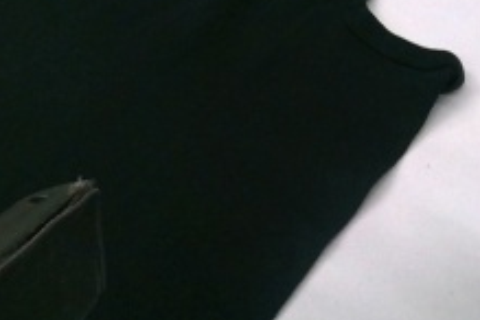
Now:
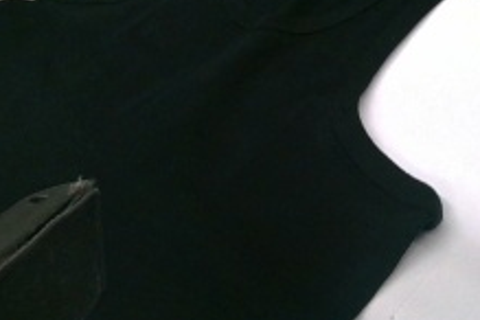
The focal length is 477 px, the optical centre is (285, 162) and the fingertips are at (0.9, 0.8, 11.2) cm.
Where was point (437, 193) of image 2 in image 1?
[456, 56]
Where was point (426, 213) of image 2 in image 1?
[449, 69]
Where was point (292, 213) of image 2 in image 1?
[313, 92]
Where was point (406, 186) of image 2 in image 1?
[424, 56]
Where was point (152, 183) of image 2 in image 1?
[166, 84]
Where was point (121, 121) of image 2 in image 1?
[129, 43]
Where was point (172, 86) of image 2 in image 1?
[177, 12]
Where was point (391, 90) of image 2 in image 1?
out of view
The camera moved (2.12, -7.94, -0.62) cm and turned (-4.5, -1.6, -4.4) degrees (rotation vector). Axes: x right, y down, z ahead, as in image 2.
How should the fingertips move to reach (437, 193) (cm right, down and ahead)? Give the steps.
Match in image 1: (456, 56)
Lens distortion: small
With the camera's turn undone = (456, 56) rotated by (4.5, 1.6, 4.4) degrees = (484, 29)
Shift in y = 29 − 193 = -164 px
Pixels from centre = 29 − 162 = -133 px
Depth = (focal length × move down − pixels from centre × move ahead) ÷ shift = (477 × (-7.94) − (-133) × (-0.62)) ÷ (-164) = (-3787.38 − 82.46) ÷ (-164) = -3869.84 ÷ (-164) = 23.6 cm
Right of the camera = (x − centre x) × depth ÷ focal length = (437 − 285) × 23.6 ÷ 477 = 7.5 cm
Down from the camera = (y − centre y) × depth ÷ focal length = (193 − 162) × 23.6 ÷ 477 = 1.5 cm
From the fingertips = (right, down, depth) − fingertips = (7.5, 1.5, 23.6) − (0.9, 0.8, 11.2) = (6.6, 0.7, 12.4) cm
Between the fingers? no
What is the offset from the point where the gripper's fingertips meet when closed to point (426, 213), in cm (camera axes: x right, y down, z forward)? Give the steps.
Match in image 1: (449, 69)
Lens distortion: small
With the camera's turn undone = (449, 69) rotated by (4.5, 1.6, 4.4) degrees = (475, 42)
Shift in y = 42 − 213 = -171 px
Pixels from centre = 42 − 162 = -120 px
Depth = (focal length × move down − pixels from centre × move ahead) ÷ shift = (477 × (-7.94) − (-120) × (-0.62)) ÷ (-171) = (-3787.38 − 74.4) ÷ (-171) = -3861.78 ÷ (-171) = 22.6 cm
Right of the camera = (x − centre x) × depth ÷ focal length = (426 − 285) × 22.6 ÷ 477 = 6.7 cm
Down from the camera = (y − centre y) × depth ÷ focal length = (213 − 162) × 22.6 ÷ 477 = 2.4 cm
From the fingertips = (right, down, depth) − fingertips = (6.7, 2.4, 22.6) − (0.9, 0.8, 11.2) = (5.8, 1.6, 11.4) cm
Between the fingers? no
